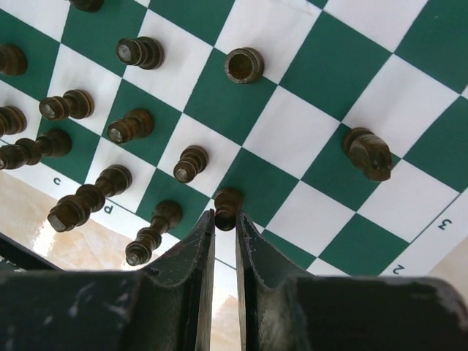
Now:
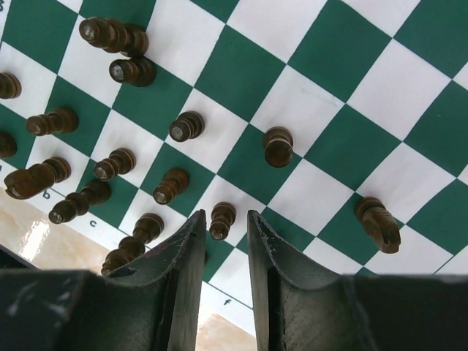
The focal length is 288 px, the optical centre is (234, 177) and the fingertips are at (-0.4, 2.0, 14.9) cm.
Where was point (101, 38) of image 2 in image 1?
out of view
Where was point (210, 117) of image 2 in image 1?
[170, 43]
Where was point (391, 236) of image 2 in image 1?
[380, 158]
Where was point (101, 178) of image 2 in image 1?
[49, 117]
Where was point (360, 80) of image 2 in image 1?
out of view
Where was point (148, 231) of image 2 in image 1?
[112, 182]
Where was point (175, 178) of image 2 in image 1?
[135, 118]
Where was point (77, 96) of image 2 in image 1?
[20, 31]
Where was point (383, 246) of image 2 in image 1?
[372, 173]
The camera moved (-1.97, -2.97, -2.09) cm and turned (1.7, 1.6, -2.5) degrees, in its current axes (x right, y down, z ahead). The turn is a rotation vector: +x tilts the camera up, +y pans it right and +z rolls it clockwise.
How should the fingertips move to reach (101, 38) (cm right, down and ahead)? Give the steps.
Match in image 1: out of view, so can't triangulate
Depth ≈ 12.2 cm
Right of the camera = (x - centre x) · depth / focal length = (101 - 234) · 12.2 / 288 = -5.6 cm
Down from the camera = (y - centre y) · depth / focal length = (38 - 177) · 12.2 / 288 = -5.9 cm
From the fingertips = (right, down, depth) - fingertips = (-5.6, -5.9, 12.2) - (-0.4, 2.0, 14.9) = (-5.2, -7.9, -2.7) cm
Is that point where the fingertips would close? no
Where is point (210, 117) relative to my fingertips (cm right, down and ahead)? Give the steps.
Match in image 1: (170, 43)
Lens distortion: small
With the camera's turn undone = (170, 43) rotated by (-1.7, -1.6, 2.5) degrees = (168, 50)
Parallax in y = 50 - 117 = -67 px
Pixels from centre = 50 - 177 = -127 px
Depth = (focal length · move down - pixels from centre · move ahead) / parallax = (288 · (-2.97) - (-127) · (-2.09)) / (-67) = (-855.36 - 265.43) / (-67) = -1120.79 / (-67) = 16.7 cm
Right of the camera = (x - centre x) · depth / focal length = (210 - 234) · 16.7 / 288 = -1.4 cm
Down from the camera = (y - centre y) · depth / focal length = (117 - 177) · 16.7 / 288 = -3.5 cm
From the fingertips = (right, down, depth) - fingertips = (-1.4, -3.5, 16.7) - (-0.4, 2.0, 14.9) = (-1.0, -5.5, 1.8) cm
Is that point where the fingertips would close? no
